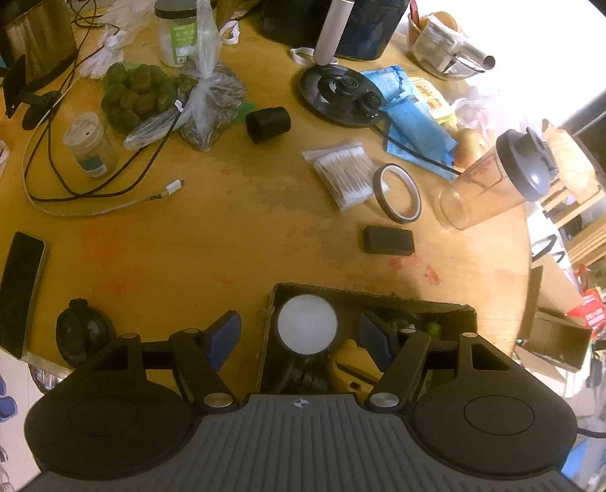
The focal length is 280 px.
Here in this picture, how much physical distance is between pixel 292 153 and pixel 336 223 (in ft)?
0.363

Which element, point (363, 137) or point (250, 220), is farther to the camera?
point (363, 137)

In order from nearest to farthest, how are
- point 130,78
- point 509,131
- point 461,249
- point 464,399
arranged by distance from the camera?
point 464,399 < point 509,131 < point 130,78 < point 461,249

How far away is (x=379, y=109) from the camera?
1.296 feet

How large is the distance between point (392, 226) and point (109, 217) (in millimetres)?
363

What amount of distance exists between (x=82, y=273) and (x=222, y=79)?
12.19 inches

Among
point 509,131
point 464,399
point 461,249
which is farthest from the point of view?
point 461,249

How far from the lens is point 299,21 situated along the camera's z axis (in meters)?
0.369

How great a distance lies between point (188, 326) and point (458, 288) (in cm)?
36.2

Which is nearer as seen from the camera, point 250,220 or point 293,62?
point 250,220

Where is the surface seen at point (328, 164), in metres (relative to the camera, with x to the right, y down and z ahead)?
(0.036, -0.111, 0.343)

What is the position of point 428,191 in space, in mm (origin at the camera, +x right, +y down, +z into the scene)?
(199, -94, 399)

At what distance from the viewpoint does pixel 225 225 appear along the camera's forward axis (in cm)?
31.2

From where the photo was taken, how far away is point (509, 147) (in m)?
0.233

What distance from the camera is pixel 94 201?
0.279 meters

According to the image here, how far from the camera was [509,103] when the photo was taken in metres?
0.345

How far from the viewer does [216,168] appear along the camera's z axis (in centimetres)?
32.8

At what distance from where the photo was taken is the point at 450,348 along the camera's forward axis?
0.282 ft

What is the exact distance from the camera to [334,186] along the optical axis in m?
0.340

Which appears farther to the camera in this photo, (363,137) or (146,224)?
(363,137)

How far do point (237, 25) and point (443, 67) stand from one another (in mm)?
445

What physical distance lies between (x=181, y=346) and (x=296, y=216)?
262 mm

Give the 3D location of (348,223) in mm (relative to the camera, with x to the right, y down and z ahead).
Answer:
(60, -36, 349)
